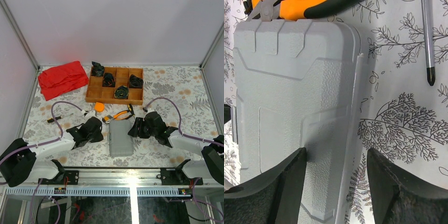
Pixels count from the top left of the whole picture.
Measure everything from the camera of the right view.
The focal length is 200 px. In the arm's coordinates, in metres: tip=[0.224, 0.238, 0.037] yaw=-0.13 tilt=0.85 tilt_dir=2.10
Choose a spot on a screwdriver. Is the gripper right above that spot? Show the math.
Screwdriver: at (427, 42)
Spot straight below the gripper: (337, 152)
Error right in the image ≈ 0.049 m
Error up in the image ≈ 0.076 m
Image right, in the arm's axes = (cos(yaw), sin(yaw)) = (cos(-0.13), sin(-0.13)) = (0.992, -0.130)
Image up, in the arm's axes = (-sin(yaw), cos(yaw)) = (0.130, 0.992)
Move = error right * image right + error up * image up = 0.049 * (0.992, -0.130) + 0.076 * (0.130, 0.992) = (0.058, 0.069) m
Target = tip + move = (0.224, 0.238) + (0.058, 0.069) = (0.282, 0.307) m
Length of the move = sqrt(0.058^2 + 0.069^2) = 0.090 m
Lined up (within 0.02 m)? 0.090 >= 0.02, so no
